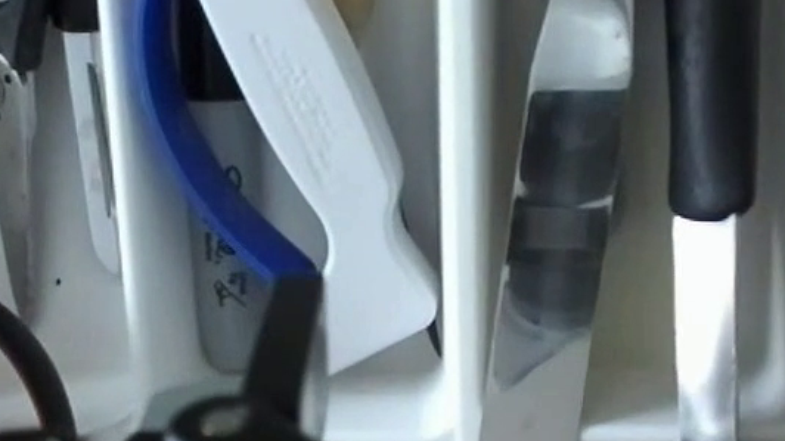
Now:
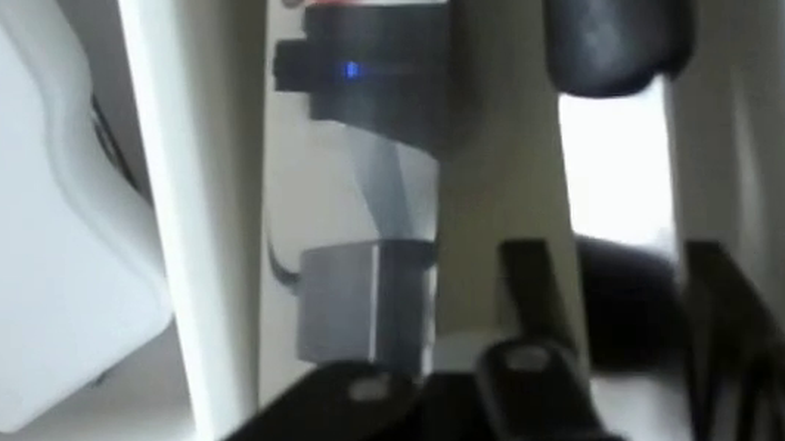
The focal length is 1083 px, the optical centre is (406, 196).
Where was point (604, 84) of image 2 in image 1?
[702, 215]
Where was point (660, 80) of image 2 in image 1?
[733, 216]
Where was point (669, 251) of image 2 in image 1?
[734, 308]
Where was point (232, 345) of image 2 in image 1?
[475, 339]
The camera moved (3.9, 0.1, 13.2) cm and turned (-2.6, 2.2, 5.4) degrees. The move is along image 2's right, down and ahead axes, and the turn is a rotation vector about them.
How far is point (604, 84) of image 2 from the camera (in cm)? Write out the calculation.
In image 1: (702, 215)
Lens distortion: small
With the camera's turn undone = (702, 215) rotated by (2.6, -2.2, -5.4) degrees = (656, 140)
Parallax in y = 140 - 84 = 56 px
Pixels from centre = 140 - 196 = -56 px
Depth = (focal length · move down - pixels from centre · move ahead) / parallax = (1083 · 0.1 - (-56) · 13.2) / 56 = (108.3 - (-739.2)) / 56 = 847.5 / 56 = 15.1 cm
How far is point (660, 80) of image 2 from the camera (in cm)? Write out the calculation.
In image 1: (733, 216)
Lens distortion: small
With the camera's turn undone = (733, 216) rotated by (2.6, -2.2, -5.4) degrees = (687, 138)
Parallax in y = 138 - 80 = 58 px
Pixels from centre = 138 - 196 = -58 px
Depth = (focal length · move down - pixels from centre · move ahead) / parallax = (1083 · 0.1 - (-58) · 13.2) / 58 = (108.3 - (-765.6)) / 58 = 873.9 / 58 = 15.1 cm
